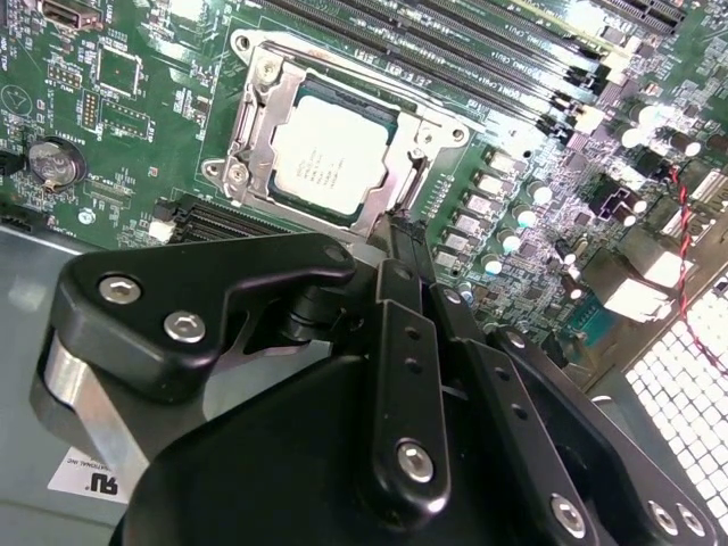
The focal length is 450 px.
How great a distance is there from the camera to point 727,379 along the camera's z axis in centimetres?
16.7

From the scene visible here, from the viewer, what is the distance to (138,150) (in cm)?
19.9

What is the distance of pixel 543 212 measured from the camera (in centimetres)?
20.7

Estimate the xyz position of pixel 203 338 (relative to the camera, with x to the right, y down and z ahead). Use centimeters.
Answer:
(-2.6, 1.1, 7.2)

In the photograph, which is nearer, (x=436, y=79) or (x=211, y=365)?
(x=211, y=365)

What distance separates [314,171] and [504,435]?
0.471 feet

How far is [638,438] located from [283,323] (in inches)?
6.76

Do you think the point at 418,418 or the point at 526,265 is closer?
the point at 418,418

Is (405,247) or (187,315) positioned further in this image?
(405,247)

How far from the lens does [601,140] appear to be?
0.190m

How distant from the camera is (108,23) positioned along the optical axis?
17.2 centimetres

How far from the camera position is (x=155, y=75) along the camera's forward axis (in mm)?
182

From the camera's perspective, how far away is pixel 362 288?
116mm

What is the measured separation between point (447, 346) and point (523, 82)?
125 mm

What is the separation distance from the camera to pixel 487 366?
3.63 inches

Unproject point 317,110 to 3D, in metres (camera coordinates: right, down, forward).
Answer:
(-0.018, -0.064, 0.180)

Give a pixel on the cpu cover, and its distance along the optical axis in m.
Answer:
(251, 126), 0.186 m

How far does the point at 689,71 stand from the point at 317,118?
0.148 metres
